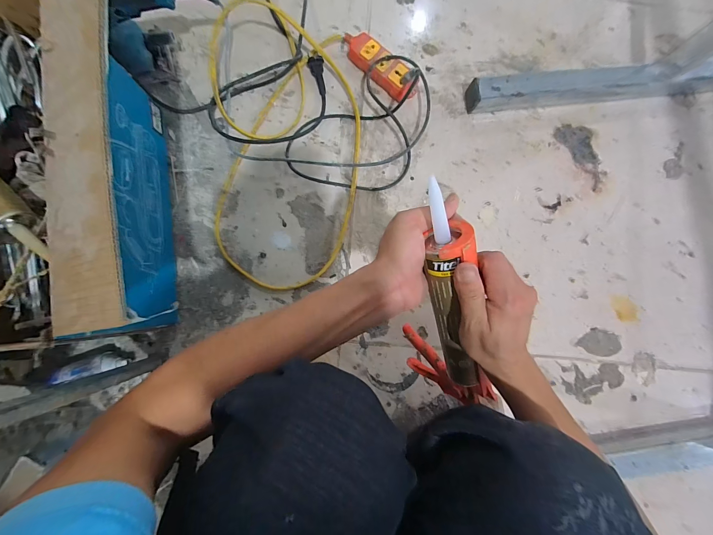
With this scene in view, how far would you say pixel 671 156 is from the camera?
69.0 centimetres

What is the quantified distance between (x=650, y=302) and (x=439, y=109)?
2.002ft

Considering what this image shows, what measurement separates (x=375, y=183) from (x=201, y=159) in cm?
35.7

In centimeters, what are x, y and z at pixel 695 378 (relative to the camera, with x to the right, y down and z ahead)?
(71.2, 23.4, 64.9)

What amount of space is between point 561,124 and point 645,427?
65.8cm

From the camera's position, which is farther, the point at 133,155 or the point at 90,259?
the point at 133,155

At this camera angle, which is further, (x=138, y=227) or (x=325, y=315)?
(x=138, y=227)

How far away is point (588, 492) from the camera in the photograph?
198 millimetres

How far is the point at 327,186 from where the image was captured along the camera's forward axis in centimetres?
63.7

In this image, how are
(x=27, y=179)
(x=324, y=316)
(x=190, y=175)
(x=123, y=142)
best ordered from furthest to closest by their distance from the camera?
1. (x=190, y=175)
2. (x=123, y=142)
3. (x=27, y=179)
4. (x=324, y=316)

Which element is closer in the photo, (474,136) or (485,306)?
(485,306)

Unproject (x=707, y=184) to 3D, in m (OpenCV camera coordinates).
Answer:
(0.774, -0.182, 0.681)

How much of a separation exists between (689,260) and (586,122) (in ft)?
1.225

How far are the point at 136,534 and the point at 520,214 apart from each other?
71.9cm

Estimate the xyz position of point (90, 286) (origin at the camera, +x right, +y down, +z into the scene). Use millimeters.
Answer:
(-260, 18, 301)

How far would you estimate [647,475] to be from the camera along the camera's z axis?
582 millimetres

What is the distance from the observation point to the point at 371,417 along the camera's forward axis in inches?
7.75

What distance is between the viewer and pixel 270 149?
2.065 ft

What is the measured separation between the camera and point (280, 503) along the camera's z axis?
6.30 inches

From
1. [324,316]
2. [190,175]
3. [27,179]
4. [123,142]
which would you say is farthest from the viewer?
[190,175]

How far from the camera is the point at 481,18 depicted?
701 millimetres

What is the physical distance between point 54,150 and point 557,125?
2.850 feet

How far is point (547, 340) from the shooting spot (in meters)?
0.643
